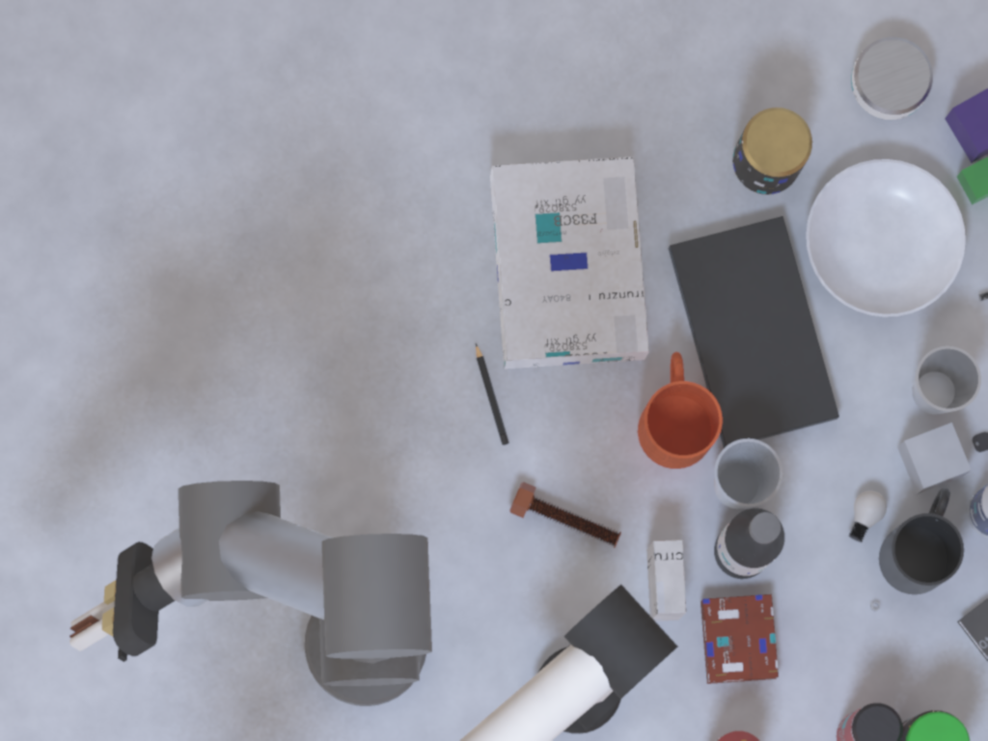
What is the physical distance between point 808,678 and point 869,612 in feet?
0.32

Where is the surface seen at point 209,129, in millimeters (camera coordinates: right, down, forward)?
(-303, -257, 4546)

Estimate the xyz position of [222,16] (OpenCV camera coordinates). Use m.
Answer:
(-0.291, -0.378, 4.564)

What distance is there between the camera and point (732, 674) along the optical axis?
14.619 ft

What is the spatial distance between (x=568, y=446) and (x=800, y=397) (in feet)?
0.82

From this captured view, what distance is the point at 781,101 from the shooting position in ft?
15.02

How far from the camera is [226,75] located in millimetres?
4555

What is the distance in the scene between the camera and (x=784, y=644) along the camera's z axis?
14.744 feet

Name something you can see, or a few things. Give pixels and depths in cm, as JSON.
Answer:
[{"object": "bolt", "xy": [560, 515], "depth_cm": 448.1}, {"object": "box", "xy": [754, 331], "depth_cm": 451.8}]

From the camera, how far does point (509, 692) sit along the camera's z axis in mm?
4473

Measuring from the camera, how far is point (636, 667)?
3.74m

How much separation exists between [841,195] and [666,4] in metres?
0.28

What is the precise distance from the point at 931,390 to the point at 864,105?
1.029 ft

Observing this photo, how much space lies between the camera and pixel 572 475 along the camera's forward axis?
451.0 centimetres

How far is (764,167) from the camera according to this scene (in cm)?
445.5
